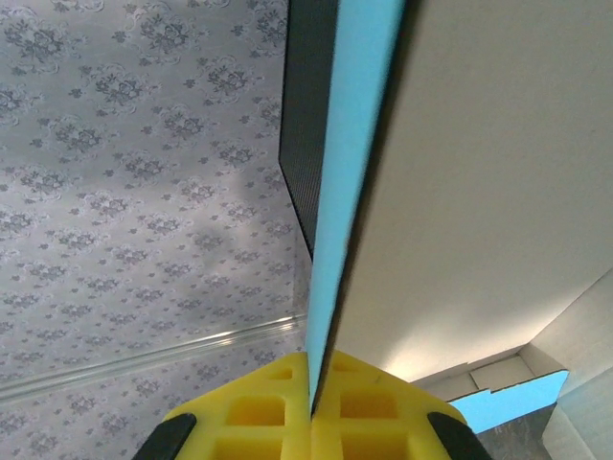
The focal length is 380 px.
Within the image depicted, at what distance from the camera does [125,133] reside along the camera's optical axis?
487 mm

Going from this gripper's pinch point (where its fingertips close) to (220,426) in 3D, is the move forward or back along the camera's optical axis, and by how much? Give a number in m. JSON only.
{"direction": "back", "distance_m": 0.033}

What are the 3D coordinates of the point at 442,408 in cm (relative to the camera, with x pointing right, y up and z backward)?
(2.3, -3.1, -6.4)

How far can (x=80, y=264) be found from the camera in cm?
62.1

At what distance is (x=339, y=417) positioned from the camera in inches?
2.48

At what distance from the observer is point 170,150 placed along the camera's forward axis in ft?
1.72

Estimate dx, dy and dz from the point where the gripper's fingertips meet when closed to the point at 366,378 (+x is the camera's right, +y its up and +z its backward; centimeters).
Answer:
(1.1, 0.5, 1.7)

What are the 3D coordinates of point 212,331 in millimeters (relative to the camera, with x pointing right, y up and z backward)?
(-225, -237, -878)

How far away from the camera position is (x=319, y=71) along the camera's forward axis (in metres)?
0.24

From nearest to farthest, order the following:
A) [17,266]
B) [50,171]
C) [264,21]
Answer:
[264,21], [50,171], [17,266]

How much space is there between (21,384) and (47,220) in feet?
1.58

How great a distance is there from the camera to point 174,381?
82.6 cm

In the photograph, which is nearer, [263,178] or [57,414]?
[263,178]

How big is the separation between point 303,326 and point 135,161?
1.669 feet

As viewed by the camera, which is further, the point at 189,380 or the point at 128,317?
the point at 189,380

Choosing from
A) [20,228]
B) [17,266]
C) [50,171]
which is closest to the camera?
[50,171]

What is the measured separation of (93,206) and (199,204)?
6.02 inches

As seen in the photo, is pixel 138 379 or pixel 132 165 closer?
pixel 132 165

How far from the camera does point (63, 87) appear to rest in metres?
0.43

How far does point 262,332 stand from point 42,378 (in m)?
0.48

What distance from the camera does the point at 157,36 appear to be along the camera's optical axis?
0.42m

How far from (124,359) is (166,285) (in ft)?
0.87

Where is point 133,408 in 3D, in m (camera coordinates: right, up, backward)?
(-0.369, -0.377, -0.784)

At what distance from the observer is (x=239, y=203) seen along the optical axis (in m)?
0.63

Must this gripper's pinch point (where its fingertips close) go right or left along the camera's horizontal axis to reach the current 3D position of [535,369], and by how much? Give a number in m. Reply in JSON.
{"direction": "right", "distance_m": 0.119}

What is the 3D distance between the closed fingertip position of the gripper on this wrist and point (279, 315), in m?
0.84

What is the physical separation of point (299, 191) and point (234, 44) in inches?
9.08
